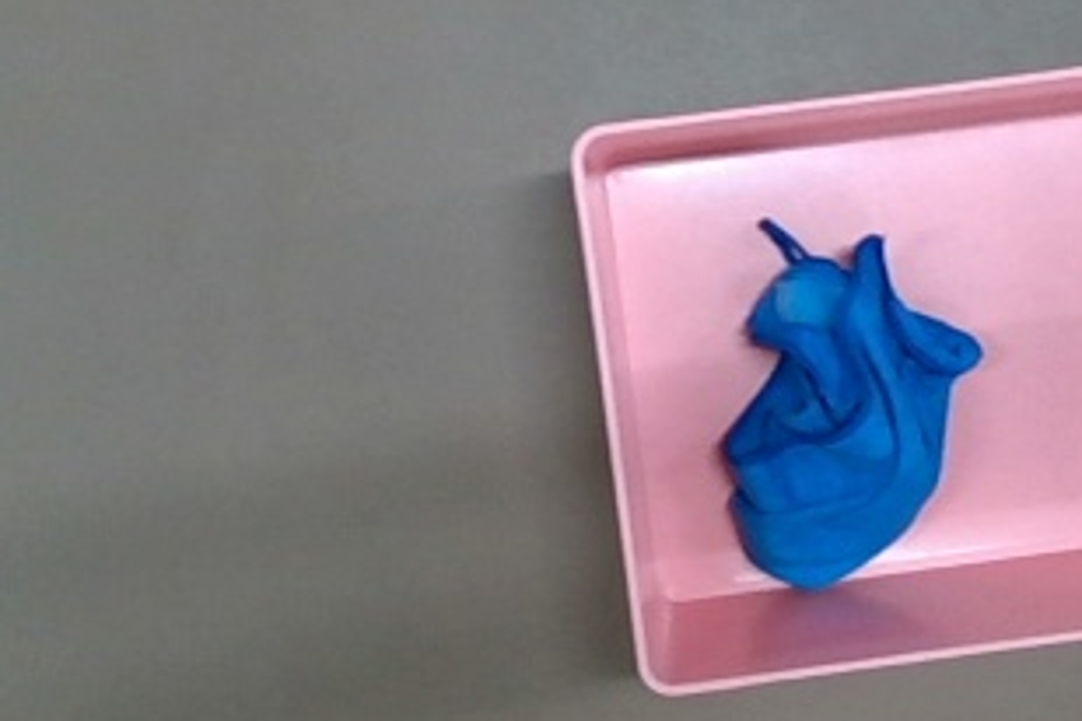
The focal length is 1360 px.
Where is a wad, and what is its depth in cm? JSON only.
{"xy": [842, 421], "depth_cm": 62.3}
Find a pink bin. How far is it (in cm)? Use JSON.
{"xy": [618, 456], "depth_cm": 57.9}
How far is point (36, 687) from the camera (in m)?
0.667
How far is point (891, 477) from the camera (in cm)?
62.9
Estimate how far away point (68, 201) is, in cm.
64.8
